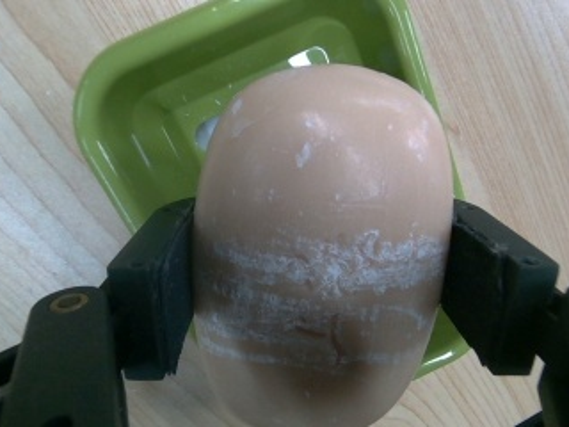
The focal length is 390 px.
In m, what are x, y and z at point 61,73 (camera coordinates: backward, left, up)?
(-0.123, 0.071, 0.044)

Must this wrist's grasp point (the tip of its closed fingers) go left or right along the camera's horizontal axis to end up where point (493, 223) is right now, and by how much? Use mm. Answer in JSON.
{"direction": "right", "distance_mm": 33}

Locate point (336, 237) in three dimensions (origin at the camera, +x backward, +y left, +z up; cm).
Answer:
(-7.0, -1.0, -0.4)

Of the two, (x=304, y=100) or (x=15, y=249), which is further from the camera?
(x=15, y=249)

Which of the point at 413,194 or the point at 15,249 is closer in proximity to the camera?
the point at 413,194

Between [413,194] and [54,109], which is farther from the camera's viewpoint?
[54,109]

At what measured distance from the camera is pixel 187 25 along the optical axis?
92 mm

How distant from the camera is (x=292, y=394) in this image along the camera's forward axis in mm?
81

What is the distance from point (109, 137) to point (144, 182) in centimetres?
1.7

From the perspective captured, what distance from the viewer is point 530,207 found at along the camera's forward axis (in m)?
0.154

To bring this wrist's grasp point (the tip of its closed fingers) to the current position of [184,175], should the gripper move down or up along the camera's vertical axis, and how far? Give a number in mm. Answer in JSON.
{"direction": "up", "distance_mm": 19}

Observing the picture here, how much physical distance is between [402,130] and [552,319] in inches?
1.66

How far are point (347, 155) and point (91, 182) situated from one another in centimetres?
10.0

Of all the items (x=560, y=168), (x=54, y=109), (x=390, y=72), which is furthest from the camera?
(x=560, y=168)

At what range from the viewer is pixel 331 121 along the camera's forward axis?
6.8 centimetres

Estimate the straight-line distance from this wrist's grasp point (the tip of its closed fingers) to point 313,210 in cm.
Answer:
4.4

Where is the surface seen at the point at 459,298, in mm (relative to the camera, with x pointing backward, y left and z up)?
(-82, -38, -18)

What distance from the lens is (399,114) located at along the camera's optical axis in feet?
0.227

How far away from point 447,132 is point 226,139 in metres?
0.102

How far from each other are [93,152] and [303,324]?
0.066 metres

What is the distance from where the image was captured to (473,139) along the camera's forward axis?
0.145 m

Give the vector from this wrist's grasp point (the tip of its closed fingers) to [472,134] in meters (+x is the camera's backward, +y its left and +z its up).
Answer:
(-0.032, -0.060, 0.036)

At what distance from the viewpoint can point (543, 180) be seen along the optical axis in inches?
5.97

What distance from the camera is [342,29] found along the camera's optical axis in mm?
123

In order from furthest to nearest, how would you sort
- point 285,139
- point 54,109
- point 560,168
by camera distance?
point 560,168, point 54,109, point 285,139

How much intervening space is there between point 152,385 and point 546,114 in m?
0.188

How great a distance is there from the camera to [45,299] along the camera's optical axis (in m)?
0.066
